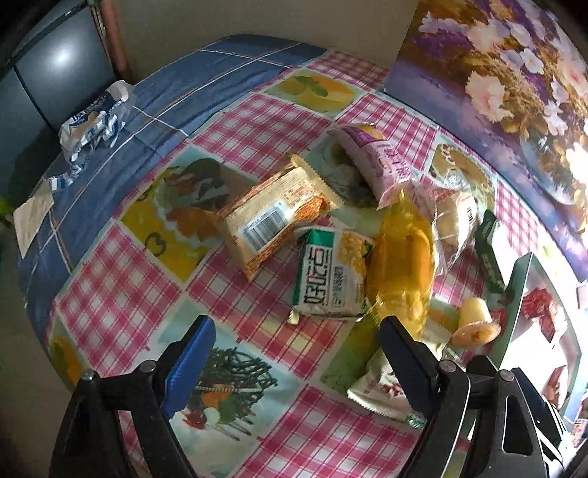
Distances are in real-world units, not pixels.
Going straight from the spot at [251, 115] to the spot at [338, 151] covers 12.1 centimeters.
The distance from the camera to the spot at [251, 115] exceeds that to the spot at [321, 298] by 11.0 centimeters.
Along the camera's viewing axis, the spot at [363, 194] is 22.2 centimeters out.
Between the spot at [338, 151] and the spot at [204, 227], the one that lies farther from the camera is the spot at [338, 151].
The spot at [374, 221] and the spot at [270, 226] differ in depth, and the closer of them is the spot at [270, 226].
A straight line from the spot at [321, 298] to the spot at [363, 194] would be 12.0 centimeters long.
